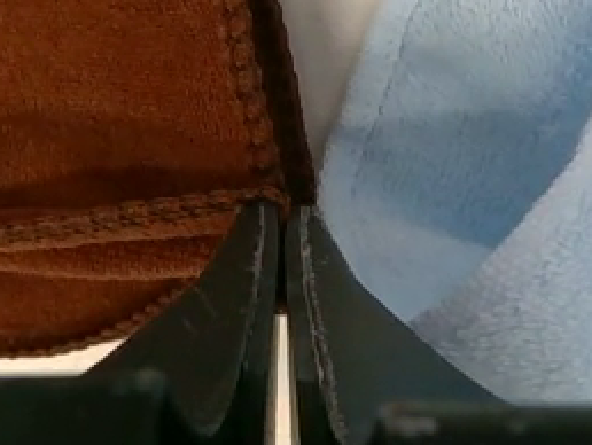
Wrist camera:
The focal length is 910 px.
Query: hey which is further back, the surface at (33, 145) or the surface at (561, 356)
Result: The surface at (33, 145)
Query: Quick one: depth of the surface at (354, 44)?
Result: ~6.3in
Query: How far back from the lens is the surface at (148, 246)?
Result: ~6.8in
